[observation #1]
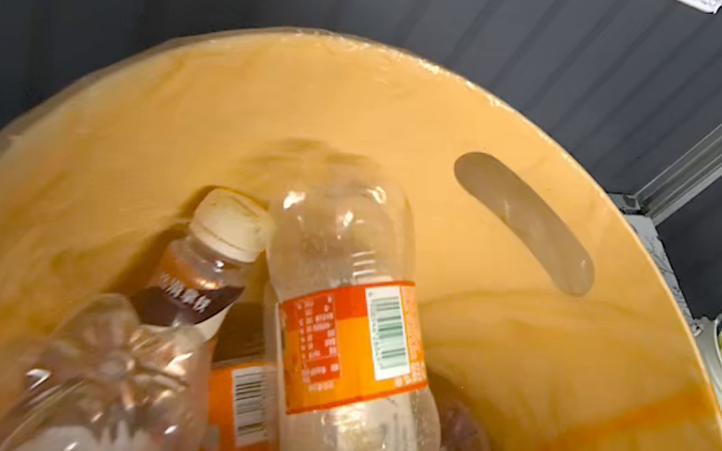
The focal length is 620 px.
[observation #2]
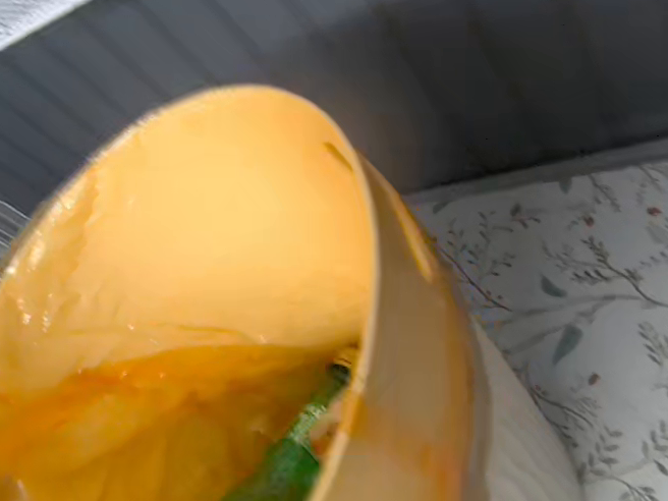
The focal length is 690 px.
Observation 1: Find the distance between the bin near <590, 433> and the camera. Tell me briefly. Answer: 29.3 centimeters from the camera.
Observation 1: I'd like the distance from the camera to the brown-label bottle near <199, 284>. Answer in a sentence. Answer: It's 28.5 centimeters away.
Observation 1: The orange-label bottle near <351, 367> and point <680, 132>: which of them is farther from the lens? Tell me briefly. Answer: Point <680, 132>.
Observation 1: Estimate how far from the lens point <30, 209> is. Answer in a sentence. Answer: The camera is 19.7 centimeters from point <30, 209>.
